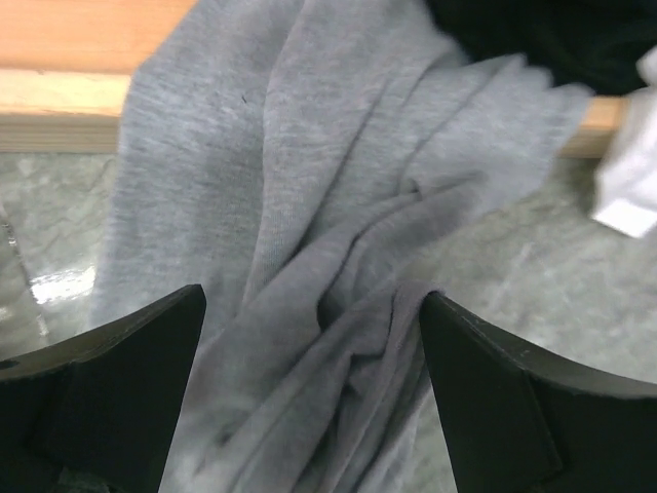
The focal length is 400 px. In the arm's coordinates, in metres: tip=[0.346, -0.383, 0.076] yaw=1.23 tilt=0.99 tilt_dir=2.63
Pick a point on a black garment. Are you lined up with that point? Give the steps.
Black garment: pixel (591, 41)
Where the gripper would land if it went straight down: (311, 296)
Offset right in the picture ≈ 0.118 m
Offset up in the picture ≈ 0.109 m
Picture right, in the arm's axes = (cos(yaw), sin(yaw)) = (cos(1.23), sin(1.23)) = (0.334, 0.942)
Picture up, in the arm's axes = (-sin(yaw), cos(yaw)) = (-0.942, 0.334)
Move = offset right × picture right + offset up × picture up = 0.118 × (0.334, 0.942) + 0.109 × (-0.942, 0.334) = (-0.063, 0.148) m
New position = tip + move = (0.346, -0.383) + (-0.063, 0.148) = (0.283, -0.235) m
Distance to move = √((-0.063)² + 0.148²) = 0.161 m
Lined up (within 0.02 m)? 0.161 ≥ 0.02, so no
